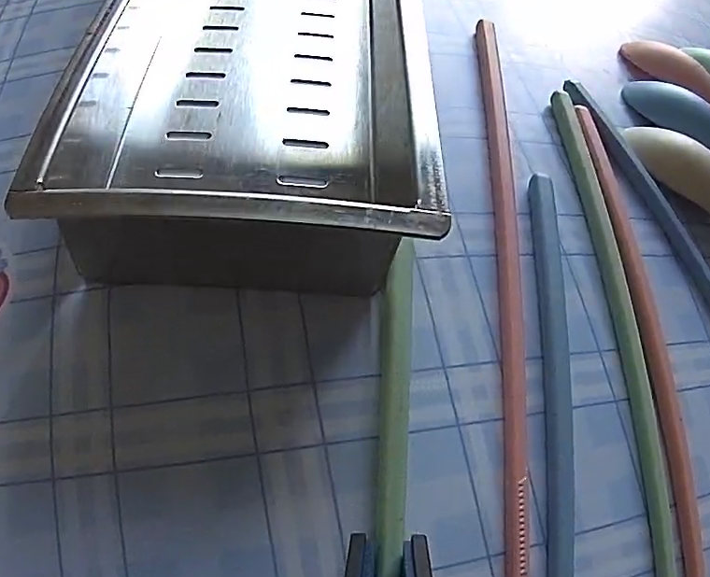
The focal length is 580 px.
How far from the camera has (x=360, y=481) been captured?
13.1 cm

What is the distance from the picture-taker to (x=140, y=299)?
0.480ft

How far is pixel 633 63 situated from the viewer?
0.831 feet

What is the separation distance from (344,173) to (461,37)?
10.5cm

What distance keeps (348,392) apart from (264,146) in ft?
0.28

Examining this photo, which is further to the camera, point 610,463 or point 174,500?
point 610,463

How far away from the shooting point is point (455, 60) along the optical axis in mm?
223

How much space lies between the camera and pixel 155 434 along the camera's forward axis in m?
0.13

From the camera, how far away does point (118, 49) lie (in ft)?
0.51

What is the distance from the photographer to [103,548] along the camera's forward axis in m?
0.11

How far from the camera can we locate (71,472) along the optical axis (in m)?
0.12

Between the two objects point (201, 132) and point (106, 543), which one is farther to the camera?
point (201, 132)

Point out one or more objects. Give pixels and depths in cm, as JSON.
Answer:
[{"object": "pale-green chopstick", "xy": [393, 437], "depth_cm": 13.6}, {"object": "perforated steel tray", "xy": [239, 63], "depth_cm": 19.9}]

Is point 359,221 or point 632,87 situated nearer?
point 359,221

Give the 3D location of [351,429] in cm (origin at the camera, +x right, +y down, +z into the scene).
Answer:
(-0.1, 3.4, 13.8)

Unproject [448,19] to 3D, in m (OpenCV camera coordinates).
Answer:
(0.040, -0.125, 0.241)

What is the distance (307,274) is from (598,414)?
0.296 ft

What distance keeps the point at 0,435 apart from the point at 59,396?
1.9cm
